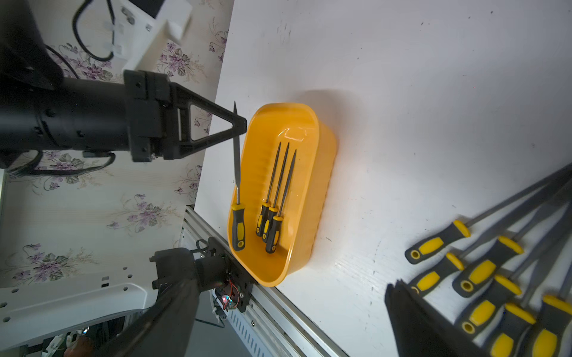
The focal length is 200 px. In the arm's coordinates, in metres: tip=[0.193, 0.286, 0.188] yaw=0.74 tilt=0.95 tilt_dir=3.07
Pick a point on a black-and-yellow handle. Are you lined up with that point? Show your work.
Black-and-yellow handle: pixel (426, 248)
Going straight down, the gripper lands at: (402, 247)
Offset right in the image ≈ 0.026 m
Offset up in the image ≈ 0.003 m
Image right, in the arm's axes = (cos(yaw), sin(yaw)) = (cos(0.74), sin(0.74)) = (0.738, 0.674)
Image up, in the arm's axes = (-sin(yaw), cos(yaw)) = (-0.674, 0.738)
Move = offset right × image right + offset up × image up = 0.026 × (0.738, 0.674) + 0.003 × (-0.674, 0.738) = (0.017, 0.020) m
Goal = tip + move = (0.193, 0.286) + (0.017, 0.020) = (0.210, 0.306) m
Length of the move = √(0.017² + 0.020²) = 0.026 m
Lined up (within 0.02 m)? 0.026 ≥ 0.02, so no
